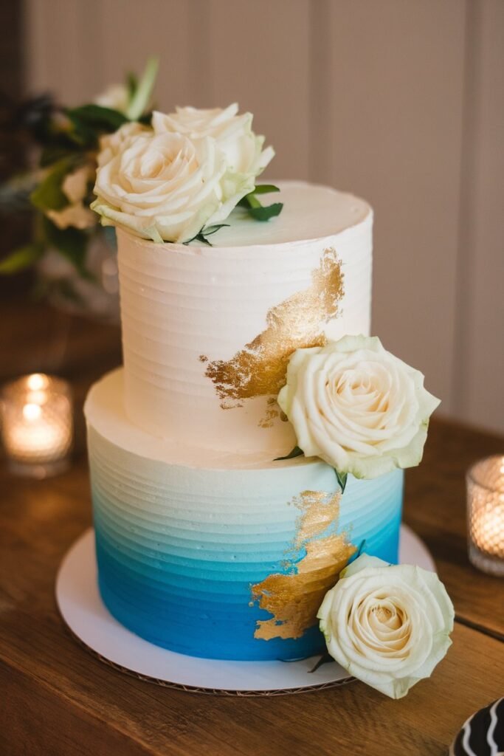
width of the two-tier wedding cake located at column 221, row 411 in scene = 213 millimetres.
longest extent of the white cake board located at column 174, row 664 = 241 millimetres.
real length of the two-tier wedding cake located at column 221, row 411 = 340 millimetres.
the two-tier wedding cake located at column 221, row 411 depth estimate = 881 millimetres.
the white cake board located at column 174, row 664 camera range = 908 millimetres.
